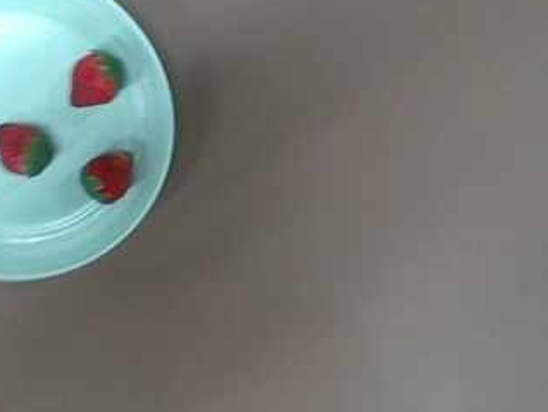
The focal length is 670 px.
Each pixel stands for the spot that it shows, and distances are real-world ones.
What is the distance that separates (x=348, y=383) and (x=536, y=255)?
0.565 feet

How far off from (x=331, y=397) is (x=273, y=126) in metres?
0.226

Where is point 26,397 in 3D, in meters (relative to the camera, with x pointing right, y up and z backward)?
(-0.183, -0.142, -0.472)

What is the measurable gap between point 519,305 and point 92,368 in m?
0.332

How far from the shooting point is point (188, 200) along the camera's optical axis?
45.3 centimetres

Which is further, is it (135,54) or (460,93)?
(460,93)

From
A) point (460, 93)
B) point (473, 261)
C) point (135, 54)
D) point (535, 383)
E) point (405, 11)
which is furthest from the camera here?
point (535, 383)

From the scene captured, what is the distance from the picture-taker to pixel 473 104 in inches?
18.97

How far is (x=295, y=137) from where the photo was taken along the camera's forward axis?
456mm

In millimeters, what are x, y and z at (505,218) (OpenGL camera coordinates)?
(168, -9, -520)

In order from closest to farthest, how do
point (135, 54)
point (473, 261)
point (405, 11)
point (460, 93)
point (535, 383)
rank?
point (135, 54) < point (405, 11) < point (460, 93) < point (473, 261) < point (535, 383)

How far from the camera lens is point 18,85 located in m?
0.394

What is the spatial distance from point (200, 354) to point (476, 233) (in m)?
0.222

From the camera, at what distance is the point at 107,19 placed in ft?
1.263

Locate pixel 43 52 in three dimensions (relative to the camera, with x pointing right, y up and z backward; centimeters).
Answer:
(-14.0, 9.4, -39.2)

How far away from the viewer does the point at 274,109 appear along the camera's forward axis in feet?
1.465

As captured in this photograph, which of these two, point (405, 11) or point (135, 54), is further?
point (405, 11)

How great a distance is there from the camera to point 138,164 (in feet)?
1.384

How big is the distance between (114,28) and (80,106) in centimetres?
5.1

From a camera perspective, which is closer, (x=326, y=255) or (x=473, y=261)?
(x=326, y=255)

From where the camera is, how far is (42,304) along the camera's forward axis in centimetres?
45.1

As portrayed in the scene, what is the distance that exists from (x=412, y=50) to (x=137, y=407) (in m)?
0.323

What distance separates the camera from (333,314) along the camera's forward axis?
0.512 metres
